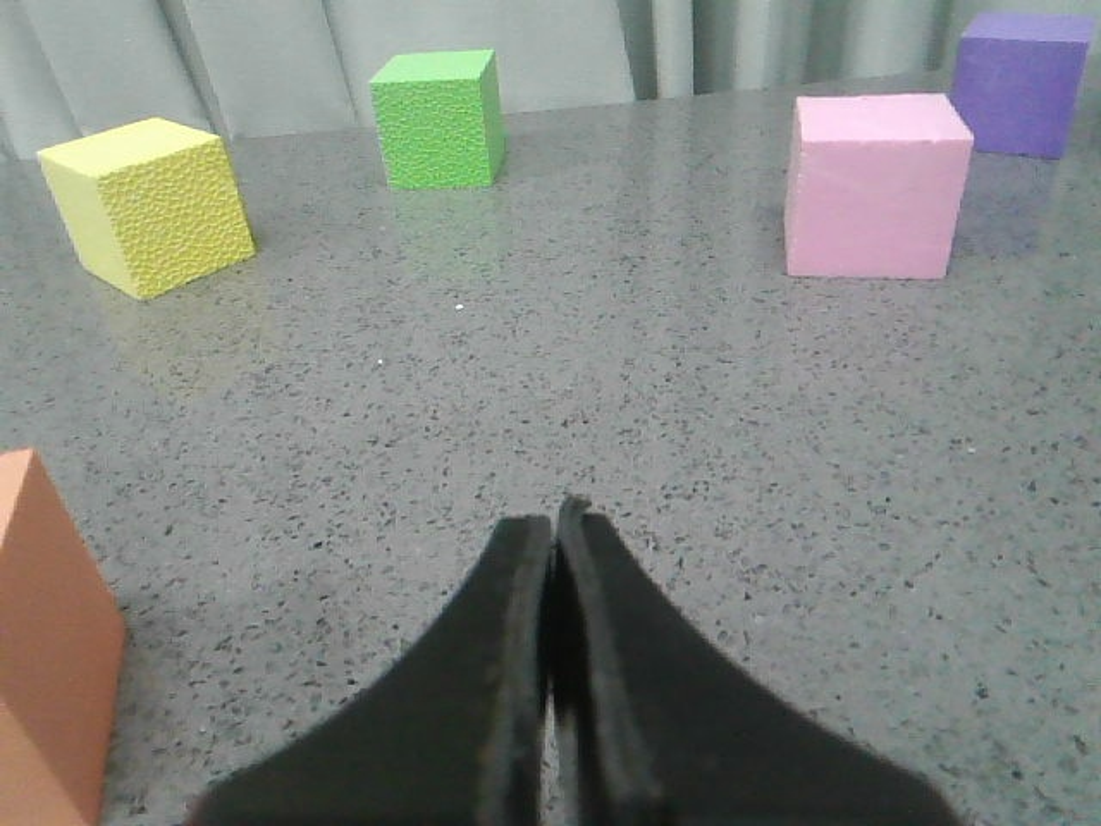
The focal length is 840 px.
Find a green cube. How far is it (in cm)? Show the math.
Pixel: (437, 98)
Endpoints: (432, 54), (444, 186)
Span in pixels = √((444 − 432)² + (186 − 54)²) = 133 px
Actual span ≈ 7.4 cm
Depth = focal length × actual span / span in pixels = 840 × 7.4 / 133 = 46.7 cm
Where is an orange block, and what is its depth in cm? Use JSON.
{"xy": [62, 632], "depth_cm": 18.4}
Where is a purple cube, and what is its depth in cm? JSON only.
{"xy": [1019, 61], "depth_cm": 43.6}
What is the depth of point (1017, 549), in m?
0.226
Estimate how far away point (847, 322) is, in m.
0.328
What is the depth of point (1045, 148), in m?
0.451
